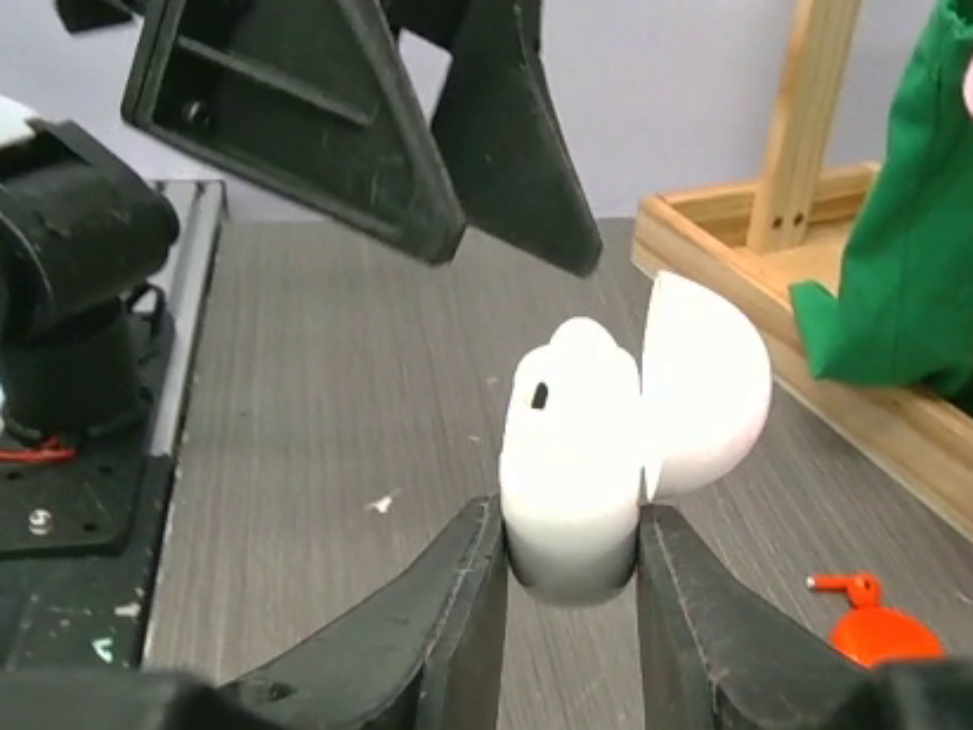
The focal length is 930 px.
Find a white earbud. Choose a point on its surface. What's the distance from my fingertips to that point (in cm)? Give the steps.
Where the fingertips would meet: at (571, 521), depth ≈ 14.9 cm
White earbud: at (601, 445), depth ≈ 13.0 cm
Forward = object depth - fingertip depth = 13.0 - 14.9 = -1.9 cm
Right of the fingertips ≈ 0.4 cm
Down from the fingertips ≈ -1.3 cm
Total distance = √(forward² + right² + down²) = √((-1.9)² + 0.4² + (-1.3)²) = 2.3 cm
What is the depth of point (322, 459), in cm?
48.0
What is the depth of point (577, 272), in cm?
30.4
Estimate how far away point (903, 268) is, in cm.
44.2
